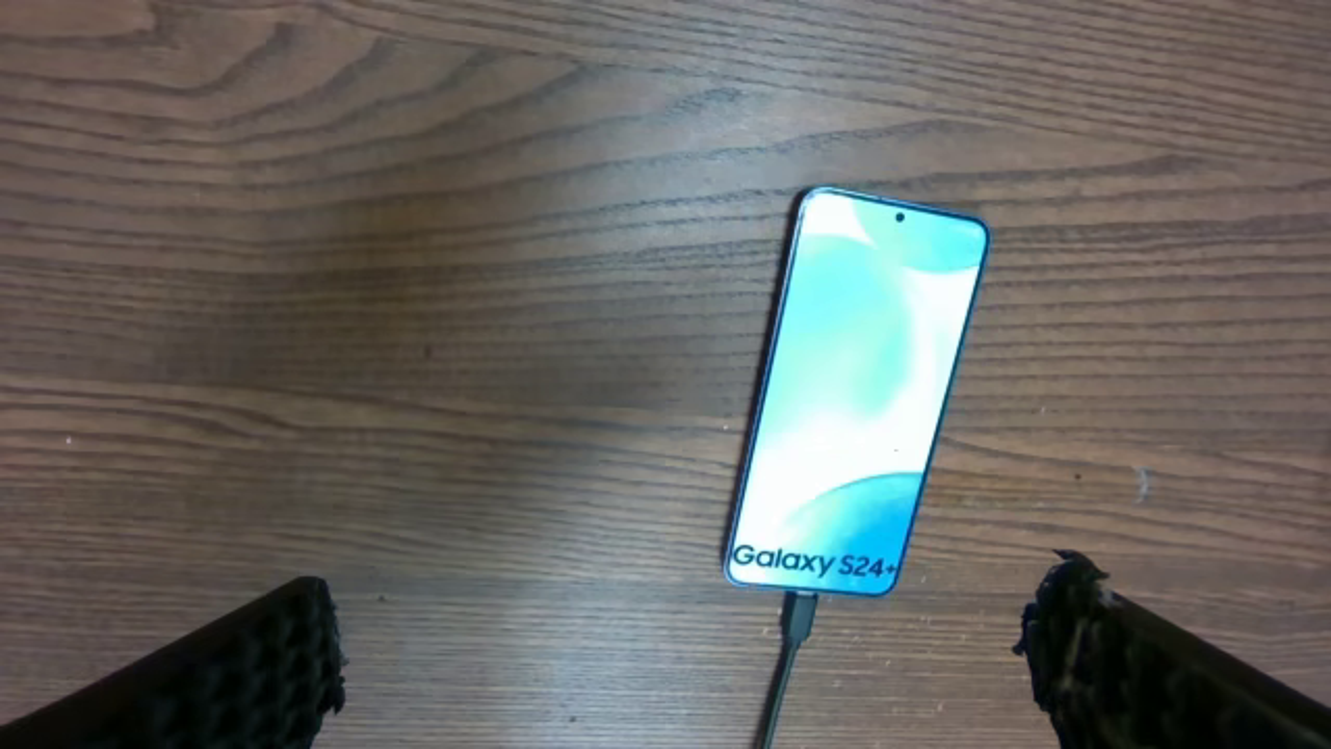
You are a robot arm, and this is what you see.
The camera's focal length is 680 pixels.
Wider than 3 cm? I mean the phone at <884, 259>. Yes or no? yes
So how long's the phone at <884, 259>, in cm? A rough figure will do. 16 cm
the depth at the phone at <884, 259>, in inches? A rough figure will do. 10 in
